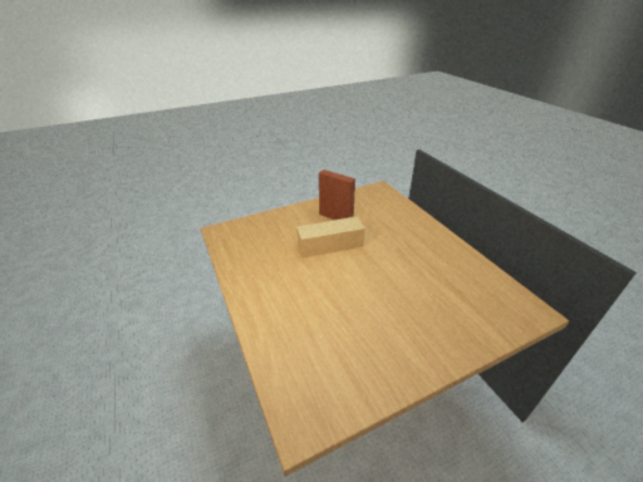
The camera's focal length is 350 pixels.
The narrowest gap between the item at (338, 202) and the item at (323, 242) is 6.2 centimetres.
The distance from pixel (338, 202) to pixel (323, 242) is 20.6 centimetres.
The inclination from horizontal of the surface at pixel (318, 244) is 90°.
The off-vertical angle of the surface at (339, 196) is 0°.
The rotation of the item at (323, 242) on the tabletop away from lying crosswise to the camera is 15°.
